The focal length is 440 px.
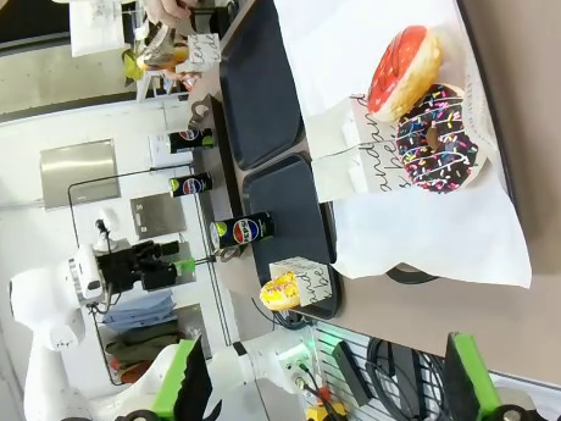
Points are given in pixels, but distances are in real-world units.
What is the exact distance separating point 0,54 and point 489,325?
431.5 cm

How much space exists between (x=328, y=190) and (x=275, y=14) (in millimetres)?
334

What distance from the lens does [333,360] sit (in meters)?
1.028

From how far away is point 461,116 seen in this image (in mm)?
318

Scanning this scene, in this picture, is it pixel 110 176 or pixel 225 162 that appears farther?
pixel 110 176

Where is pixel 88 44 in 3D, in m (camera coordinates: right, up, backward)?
(-0.995, 0.849, -2.018)

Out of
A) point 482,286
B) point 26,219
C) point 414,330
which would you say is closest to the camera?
point 482,286

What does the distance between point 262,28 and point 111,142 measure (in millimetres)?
3249

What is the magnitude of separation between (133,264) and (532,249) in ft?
2.115

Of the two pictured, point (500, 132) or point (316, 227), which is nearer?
point (500, 132)

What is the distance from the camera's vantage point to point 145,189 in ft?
12.285

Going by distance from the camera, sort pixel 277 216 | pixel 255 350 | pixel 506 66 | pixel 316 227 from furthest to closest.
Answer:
pixel 255 350
pixel 277 216
pixel 316 227
pixel 506 66

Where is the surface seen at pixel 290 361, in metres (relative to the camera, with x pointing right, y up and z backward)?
(0.024, -0.402, -1.129)

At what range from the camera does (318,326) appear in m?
1.070

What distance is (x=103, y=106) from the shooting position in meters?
3.626

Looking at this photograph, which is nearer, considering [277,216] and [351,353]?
[277,216]

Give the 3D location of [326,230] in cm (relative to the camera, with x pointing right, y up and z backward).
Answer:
(6.6, -2.8, -63.6)

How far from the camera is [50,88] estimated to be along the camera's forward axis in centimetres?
351.1

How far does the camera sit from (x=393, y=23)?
1.252ft

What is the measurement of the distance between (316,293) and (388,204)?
0.747 ft

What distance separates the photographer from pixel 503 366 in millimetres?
364

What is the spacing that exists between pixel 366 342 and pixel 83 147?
11.019 feet

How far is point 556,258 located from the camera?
0.297 metres
